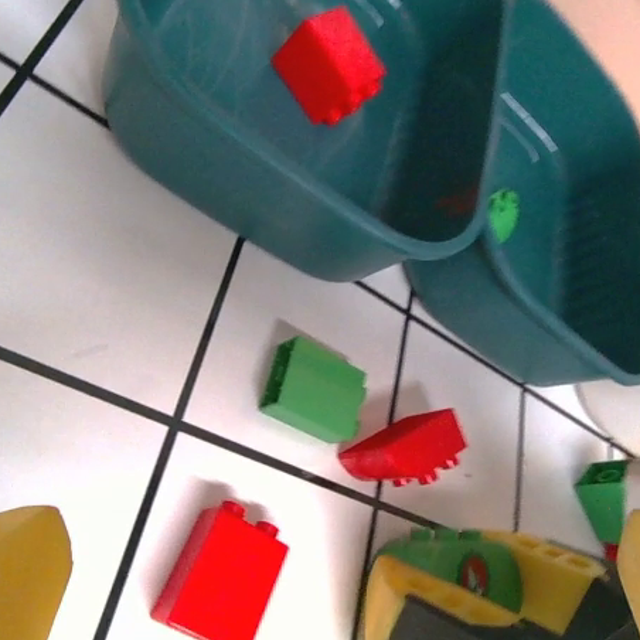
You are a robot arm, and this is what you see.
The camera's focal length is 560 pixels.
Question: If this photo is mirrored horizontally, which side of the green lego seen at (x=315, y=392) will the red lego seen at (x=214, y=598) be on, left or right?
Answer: Right.

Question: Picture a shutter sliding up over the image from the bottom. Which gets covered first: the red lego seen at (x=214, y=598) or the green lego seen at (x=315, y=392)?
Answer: The red lego.

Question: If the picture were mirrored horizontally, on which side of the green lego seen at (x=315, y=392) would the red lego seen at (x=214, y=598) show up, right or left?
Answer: Right.

